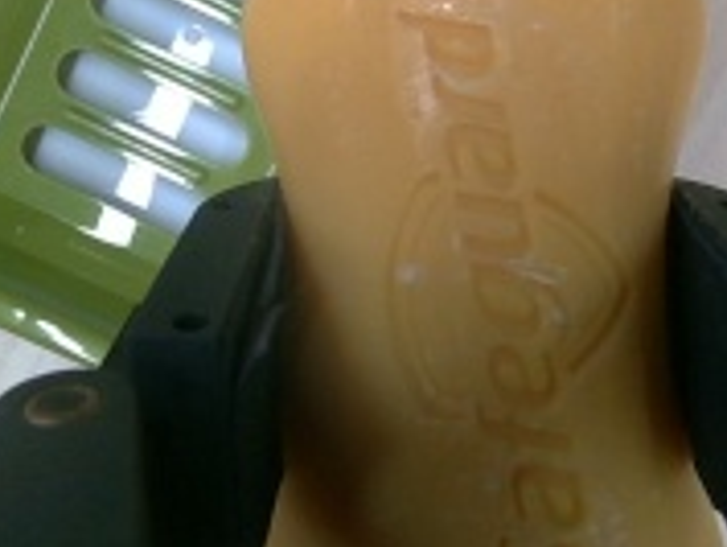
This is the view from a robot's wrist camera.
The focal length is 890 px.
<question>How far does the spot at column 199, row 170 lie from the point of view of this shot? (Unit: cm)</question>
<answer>About 19.1 cm.</answer>
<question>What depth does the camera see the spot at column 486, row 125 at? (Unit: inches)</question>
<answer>I'd estimate 2.8 in.</answer>
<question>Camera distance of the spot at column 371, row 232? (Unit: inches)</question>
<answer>Looks like 3.0 in.</answer>
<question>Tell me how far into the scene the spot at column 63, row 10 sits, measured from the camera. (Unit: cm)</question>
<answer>It's roughly 18.3 cm from the lens.</answer>
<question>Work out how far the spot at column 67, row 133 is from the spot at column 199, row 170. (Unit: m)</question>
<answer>About 0.029 m, straight-line.</answer>
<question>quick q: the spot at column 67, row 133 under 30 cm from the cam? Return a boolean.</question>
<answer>True</answer>
